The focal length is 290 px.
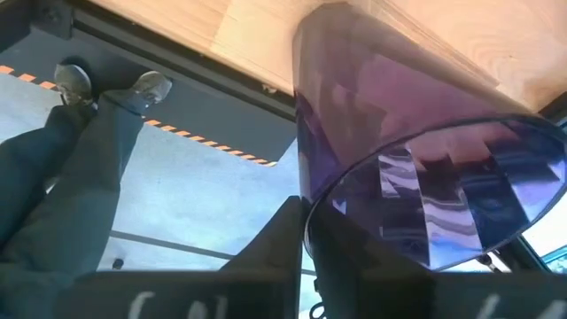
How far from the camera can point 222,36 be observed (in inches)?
7.61

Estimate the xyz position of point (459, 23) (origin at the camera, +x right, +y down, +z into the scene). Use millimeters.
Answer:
(126, -98, 204)

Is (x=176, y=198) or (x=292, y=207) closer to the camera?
(x=292, y=207)

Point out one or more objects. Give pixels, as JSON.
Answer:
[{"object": "dark purple translucent cup", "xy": [416, 159]}]

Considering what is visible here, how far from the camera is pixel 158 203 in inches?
53.89

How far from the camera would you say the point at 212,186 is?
1.32 m

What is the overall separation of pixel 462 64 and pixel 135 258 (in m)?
1.87

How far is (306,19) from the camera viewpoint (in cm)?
18.4

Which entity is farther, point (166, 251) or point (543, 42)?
point (166, 251)

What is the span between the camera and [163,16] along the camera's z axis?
0.593 ft

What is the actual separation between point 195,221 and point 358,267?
5.052 feet

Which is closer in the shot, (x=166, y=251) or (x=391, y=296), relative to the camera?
(x=391, y=296)

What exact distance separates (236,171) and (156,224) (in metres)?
0.57

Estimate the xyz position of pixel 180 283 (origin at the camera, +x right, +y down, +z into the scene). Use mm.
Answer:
(-13, 15, 35)

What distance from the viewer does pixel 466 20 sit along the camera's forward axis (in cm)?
20.4

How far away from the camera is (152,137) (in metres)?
1.11

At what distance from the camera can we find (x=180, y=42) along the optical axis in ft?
0.63

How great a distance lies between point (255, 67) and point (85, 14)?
108 millimetres
